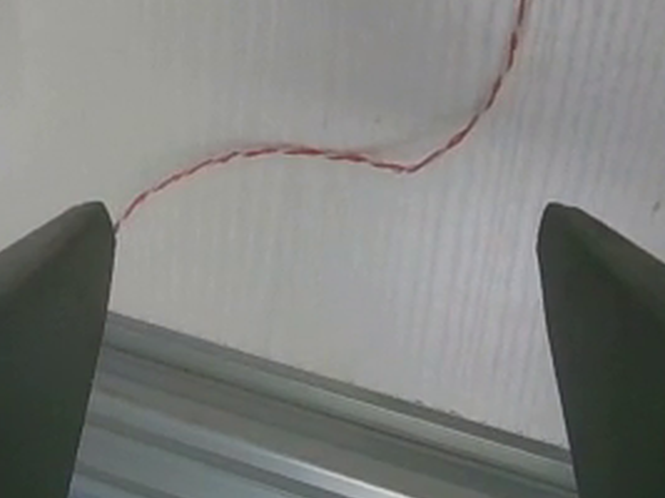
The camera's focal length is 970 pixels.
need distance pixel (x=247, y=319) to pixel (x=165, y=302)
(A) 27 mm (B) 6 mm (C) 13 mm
(A) 27 mm
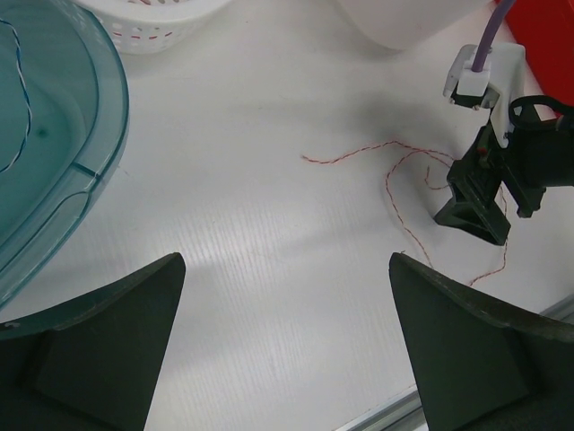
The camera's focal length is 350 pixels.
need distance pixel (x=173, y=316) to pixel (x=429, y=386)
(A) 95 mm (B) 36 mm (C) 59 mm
(A) 95 mm
